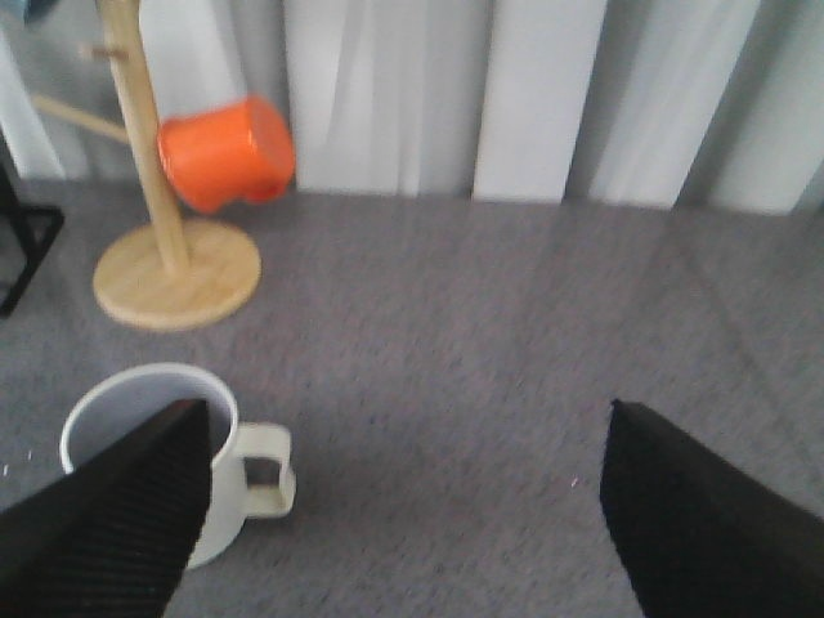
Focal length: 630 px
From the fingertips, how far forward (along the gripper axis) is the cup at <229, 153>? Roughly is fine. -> 13in
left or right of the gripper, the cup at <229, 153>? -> Left
